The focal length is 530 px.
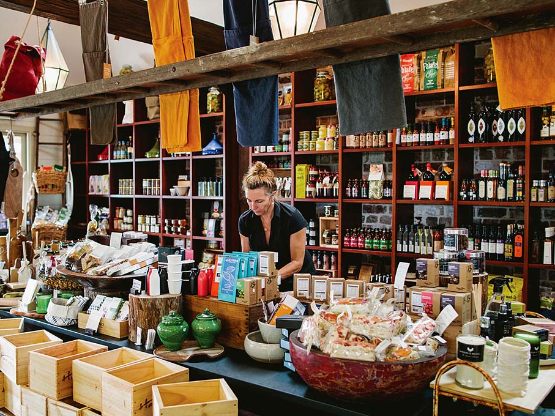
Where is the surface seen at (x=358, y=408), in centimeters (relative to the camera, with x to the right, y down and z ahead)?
(29, 71, 184)

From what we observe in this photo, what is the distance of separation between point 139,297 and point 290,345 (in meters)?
0.96

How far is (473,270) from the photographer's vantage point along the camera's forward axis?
2.50 m

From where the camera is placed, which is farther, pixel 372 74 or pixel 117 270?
pixel 117 270

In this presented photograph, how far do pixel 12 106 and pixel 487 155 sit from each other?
3.77 meters

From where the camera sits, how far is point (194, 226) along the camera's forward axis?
6368 mm

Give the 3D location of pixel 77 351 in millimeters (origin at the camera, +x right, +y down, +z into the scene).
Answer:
(-1040, 745, 2682)

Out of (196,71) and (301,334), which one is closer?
(301,334)

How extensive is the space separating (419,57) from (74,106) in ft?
9.24

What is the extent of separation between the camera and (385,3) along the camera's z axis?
7.15 ft

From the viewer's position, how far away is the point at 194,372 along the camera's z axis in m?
2.39

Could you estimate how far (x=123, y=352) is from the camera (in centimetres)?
253

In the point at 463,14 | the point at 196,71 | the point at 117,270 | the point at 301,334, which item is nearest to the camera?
the point at 463,14

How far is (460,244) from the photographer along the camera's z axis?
2727 millimetres

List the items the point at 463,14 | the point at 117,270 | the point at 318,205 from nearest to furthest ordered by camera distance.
the point at 463,14, the point at 117,270, the point at 318,205

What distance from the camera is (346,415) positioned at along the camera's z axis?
1.84 meters

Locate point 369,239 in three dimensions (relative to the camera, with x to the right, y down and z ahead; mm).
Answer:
(844, 292, 4864)

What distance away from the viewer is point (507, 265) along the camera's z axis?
427 cm

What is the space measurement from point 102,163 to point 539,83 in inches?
254

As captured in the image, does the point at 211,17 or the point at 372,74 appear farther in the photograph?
the point at 211,17

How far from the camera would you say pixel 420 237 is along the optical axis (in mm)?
4595

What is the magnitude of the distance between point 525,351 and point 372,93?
1.16 metres

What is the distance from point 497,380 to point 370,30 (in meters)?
1.36
